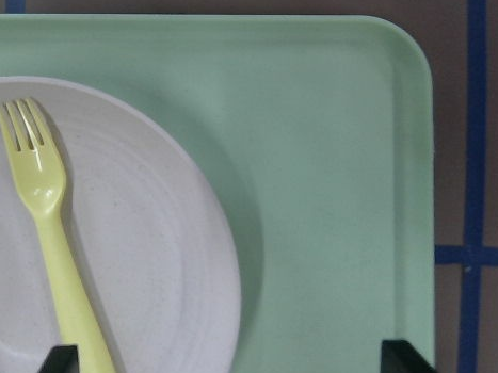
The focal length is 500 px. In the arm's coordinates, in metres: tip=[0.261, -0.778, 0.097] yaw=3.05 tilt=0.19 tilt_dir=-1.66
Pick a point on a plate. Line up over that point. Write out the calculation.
Plate: pixel (153, 244)
Going straight down, the gripper lands at: (216, 310)
Gap right in the picture: about -0.031 m
Gap up in the picture: about 0.031 m
Picture right, in the arm's axes = (cos(yaw), sin(yaw)) = (cos(3.05), sin(3.05)) = (-0.996, 0.091)
Picture up, in the arm's axes = (-sin(yaw), cos(yaw)) = (-0.091, -0.996)
Move = gap right * picture right + gap up * picture up = -0.031 * (-0.996, 0.091) + 0.031 * (-0.091, -0.996) = (0.028, -0.034) m
Goal = tip + move = (0.261, -0.778) + (0.028, -0.034) = (0.289, -0.812) m
Length of the move = sqrt(0.028^2 + (-0.034)^2) = 0.044 m
Lined up to begin with (within 0.02 m)? 0.044 >= 0.02, so no
